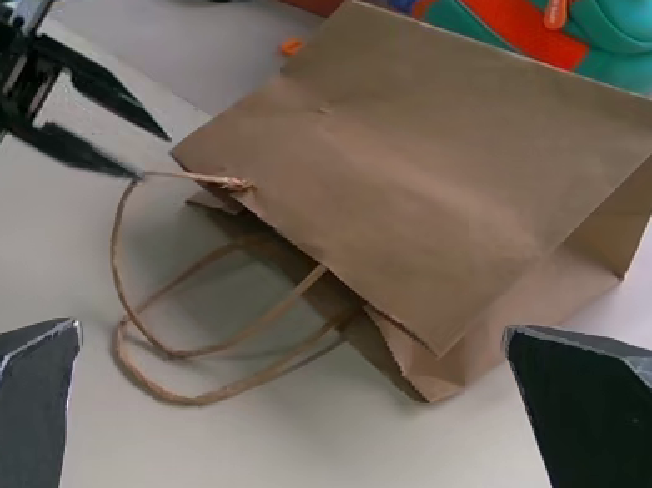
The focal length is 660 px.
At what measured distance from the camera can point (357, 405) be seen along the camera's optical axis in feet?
0.96

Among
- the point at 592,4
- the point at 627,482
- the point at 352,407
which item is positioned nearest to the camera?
the point at 627,482

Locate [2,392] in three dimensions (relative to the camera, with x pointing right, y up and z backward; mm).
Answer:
(-36, -17, -69)

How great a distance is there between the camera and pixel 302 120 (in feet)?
1.23

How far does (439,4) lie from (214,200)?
0.22 meters

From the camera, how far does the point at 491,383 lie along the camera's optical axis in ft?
1.02

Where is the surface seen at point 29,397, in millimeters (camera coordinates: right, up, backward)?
(-36, -19, -76)

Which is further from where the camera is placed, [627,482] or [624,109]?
[624,109]

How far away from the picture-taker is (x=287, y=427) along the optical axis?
0.28 metres

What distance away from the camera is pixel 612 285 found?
0.38 metres

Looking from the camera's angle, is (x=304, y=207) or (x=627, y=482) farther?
(x=304, y=207)

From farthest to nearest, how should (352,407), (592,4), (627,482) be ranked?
1. (592,4)
2. (352,407)
3. (627,482)

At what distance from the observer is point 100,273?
0.34m

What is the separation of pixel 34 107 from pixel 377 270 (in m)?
0.18

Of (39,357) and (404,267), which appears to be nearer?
(39,357)

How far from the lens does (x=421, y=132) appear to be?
351mm

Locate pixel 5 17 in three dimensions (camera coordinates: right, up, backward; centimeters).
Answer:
(-14.6, 10.4, -28.8)

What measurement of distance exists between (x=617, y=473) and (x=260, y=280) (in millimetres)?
280

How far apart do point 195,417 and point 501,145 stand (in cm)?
19.4

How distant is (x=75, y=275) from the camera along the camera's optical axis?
1.100ft

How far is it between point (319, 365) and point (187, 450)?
75mm

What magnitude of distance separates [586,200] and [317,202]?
12.1 centimetres

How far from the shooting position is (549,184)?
31.4cm
